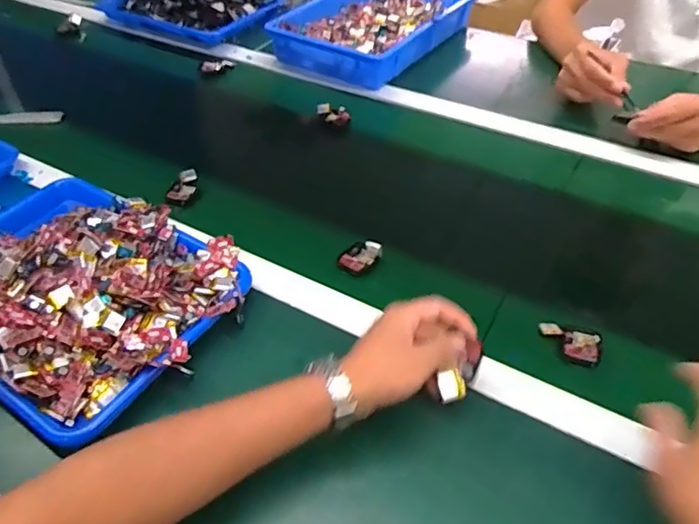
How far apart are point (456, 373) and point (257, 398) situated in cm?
17.8

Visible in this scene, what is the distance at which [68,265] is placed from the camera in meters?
0.550

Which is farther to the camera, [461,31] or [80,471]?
[461,31]

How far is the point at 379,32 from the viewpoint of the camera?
1024 millimetres

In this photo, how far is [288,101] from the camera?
1178mm

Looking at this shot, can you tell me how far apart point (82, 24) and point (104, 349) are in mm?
894

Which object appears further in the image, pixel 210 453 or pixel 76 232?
pixel 76 232

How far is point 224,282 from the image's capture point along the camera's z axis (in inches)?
23.28

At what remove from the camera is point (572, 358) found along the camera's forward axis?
0.558 metres

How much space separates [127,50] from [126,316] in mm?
934

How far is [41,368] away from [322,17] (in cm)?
79.7

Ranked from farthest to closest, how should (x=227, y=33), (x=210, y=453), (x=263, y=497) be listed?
(x=227, y=33) > (x=263, y=497) > (x=210, y=453)

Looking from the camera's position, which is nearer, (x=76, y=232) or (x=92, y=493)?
(x=92, y=493)

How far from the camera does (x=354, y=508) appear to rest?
465mm

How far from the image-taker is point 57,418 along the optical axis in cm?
49.3

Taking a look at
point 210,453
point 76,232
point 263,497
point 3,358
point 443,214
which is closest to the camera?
point 210,453

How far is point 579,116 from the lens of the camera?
921 millimetres

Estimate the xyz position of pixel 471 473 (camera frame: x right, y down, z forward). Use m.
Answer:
(0.099, 0.173, 0.471)

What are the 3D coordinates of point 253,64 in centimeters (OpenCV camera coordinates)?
(-17.2, -35.2, 101.5)

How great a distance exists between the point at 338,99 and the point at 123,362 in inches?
31.36

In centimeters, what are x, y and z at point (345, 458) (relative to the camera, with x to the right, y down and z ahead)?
(-0.4, 16.9, 49.1)

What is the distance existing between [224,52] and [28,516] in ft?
2.713

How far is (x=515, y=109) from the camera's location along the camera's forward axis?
0.899 m
